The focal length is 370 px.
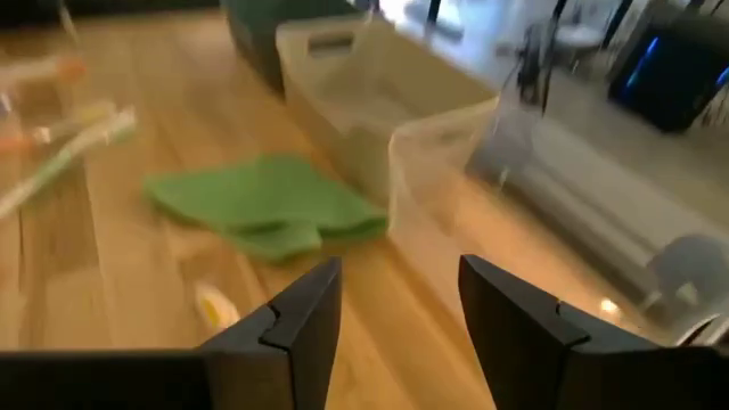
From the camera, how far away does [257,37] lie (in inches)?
14.97

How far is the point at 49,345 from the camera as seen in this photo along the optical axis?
0.210 m

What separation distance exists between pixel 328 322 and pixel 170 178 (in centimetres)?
26.7

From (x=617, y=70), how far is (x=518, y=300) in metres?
3.037

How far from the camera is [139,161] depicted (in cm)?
32.5

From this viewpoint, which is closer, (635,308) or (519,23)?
(635,308)

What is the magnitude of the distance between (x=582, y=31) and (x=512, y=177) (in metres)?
3.323

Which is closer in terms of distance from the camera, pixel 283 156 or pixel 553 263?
pixel 553 263

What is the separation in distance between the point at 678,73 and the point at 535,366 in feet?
9.226

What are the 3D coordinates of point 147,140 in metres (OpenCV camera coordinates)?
(-0.213, -0.061, 0.346)

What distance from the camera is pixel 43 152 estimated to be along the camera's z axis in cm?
31.7

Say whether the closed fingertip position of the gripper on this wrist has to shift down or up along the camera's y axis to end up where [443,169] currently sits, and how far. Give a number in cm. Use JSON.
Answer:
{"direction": "up", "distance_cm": 4.9}

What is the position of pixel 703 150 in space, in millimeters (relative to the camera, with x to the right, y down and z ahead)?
(1959, -319, 2154)

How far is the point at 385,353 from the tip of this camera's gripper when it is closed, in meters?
0.141

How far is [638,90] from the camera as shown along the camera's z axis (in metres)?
2.322

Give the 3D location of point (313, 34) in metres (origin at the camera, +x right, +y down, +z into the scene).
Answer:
(-0.060, -0.177, 0.381)

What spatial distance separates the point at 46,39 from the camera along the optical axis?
1.503 ft

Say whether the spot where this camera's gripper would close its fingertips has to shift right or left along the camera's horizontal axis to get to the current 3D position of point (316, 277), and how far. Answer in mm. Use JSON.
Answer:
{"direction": "left", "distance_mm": 24}

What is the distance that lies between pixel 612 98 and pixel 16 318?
9.936 ft

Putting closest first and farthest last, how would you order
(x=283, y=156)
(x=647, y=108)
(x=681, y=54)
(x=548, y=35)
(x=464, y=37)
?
(x=283, y=156) → (x=548, y=35) → (x=681, y=54) → (x=647, y=108) → (x=464, y=37)

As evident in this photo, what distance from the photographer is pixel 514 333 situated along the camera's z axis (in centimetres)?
7.3

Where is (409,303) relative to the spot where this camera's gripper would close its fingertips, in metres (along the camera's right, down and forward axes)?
(0.015, 0.050, 0.146)

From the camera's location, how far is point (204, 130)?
0.367m

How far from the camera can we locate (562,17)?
3.247m

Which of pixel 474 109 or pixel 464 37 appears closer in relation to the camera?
pixel 474 109

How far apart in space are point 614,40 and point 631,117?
846 millimetres

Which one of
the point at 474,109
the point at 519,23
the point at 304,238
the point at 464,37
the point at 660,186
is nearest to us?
the point at 304,238
